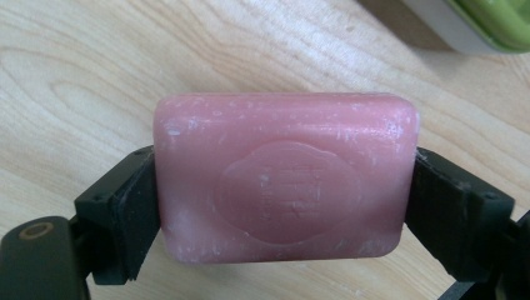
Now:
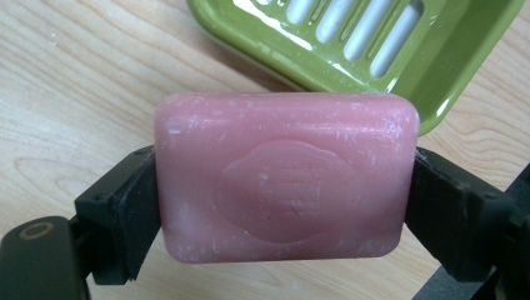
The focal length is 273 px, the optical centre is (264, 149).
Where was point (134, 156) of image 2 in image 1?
on the gripper
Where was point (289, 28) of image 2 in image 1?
out of view
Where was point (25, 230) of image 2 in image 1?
on the gripper
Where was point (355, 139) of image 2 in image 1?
moved
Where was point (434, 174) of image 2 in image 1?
on the gripper
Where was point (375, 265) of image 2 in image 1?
hidden
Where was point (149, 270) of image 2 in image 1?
hidden
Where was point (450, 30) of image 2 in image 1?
out of view
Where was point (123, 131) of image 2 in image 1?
[146, 24]
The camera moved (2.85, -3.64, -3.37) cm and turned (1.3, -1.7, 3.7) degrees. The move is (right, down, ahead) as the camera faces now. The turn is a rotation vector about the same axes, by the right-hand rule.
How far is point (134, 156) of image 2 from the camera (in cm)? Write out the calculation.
In image 1: it moves with the camera, so can't triangulate
Depth ≈ 7.8 cm
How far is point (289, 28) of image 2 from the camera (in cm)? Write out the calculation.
In image 1: out of view, so can't triangulate
Depth ≈ 13.2 cm
